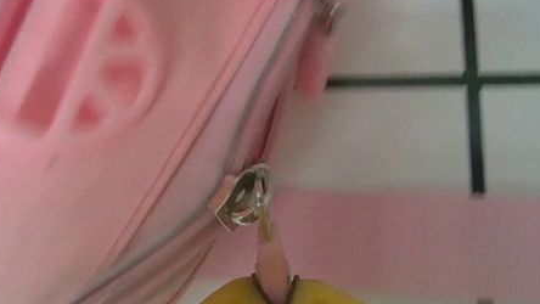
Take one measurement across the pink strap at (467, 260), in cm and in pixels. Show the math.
Physical span ~ 2.6 cm
Opposite edges: (465, 299), (471, 198)
Span in pixels = sqrt((471 - 465)**2 + (299 - 198)**2) = 101 px
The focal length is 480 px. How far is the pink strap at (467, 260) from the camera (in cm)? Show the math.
Distance = focal length * physical span / span in pixels = 480 * 2.6 / 101 = 12.4 cm
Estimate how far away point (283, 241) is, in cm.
13.1
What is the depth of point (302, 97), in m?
0.137
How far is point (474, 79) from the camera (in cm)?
13.2
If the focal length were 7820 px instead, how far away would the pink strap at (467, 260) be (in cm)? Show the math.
Distance = focal length * physical span / span in pixels = 7820 * 2.6 / 101 = 201.3 cm
